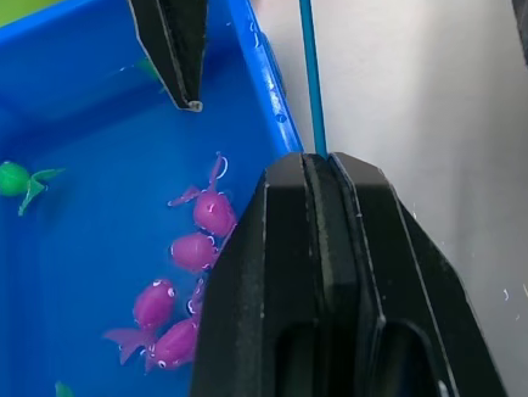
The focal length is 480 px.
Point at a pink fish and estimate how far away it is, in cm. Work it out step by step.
Pixel: (153, 307)
Edge pixels: (120, 347), (173, 288)
Size in pixels = sqrt((173 - 120)^2 + (347 - 288)^2) = 79 px
Physical size ≈ 3.6 cm
Depth = focal length * physical size / size in pixels = 480 * 3.6 / 79 = 21.9 cm
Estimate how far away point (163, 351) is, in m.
0.211
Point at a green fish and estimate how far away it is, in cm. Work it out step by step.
Pixel: (12, 179)
Edge pixels: (7, 161), (41, 192)
Size in pixels = sqrt((41 - 7)^2 + (192 - 161)^2) = 46 px
Physical size ≈ 2.5 cm
Depth = focal length * physical size / size in pixels = 480 * 2.5 / 46 = 26.1 cm
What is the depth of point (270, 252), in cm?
6.1
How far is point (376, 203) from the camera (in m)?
0.069
